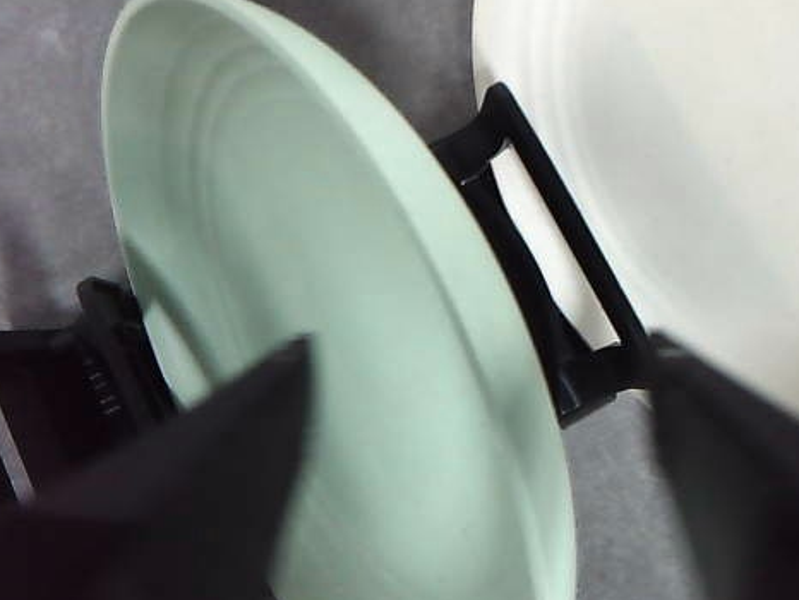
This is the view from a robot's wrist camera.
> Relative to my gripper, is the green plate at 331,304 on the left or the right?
left
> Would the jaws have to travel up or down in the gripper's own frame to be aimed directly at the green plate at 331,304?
down
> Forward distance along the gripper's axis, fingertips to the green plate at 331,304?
roughly 3.0 in
